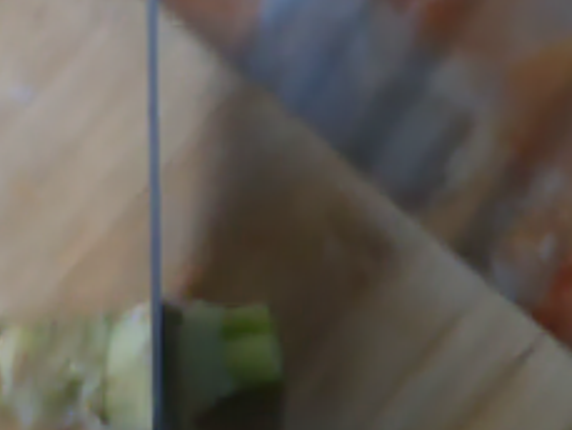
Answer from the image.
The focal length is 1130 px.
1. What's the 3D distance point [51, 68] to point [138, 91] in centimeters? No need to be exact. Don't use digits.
two centimetres
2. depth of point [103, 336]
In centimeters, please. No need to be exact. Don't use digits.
twenty-eight centimetres
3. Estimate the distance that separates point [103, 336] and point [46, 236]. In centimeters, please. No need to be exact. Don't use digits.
three centimetres
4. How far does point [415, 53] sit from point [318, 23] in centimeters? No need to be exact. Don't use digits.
three centimetres
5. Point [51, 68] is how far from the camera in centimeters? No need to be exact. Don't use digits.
twenty-eight centimetres
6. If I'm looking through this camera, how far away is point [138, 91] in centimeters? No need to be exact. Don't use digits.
twenty-eight centimetres
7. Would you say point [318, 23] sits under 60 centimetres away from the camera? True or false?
true
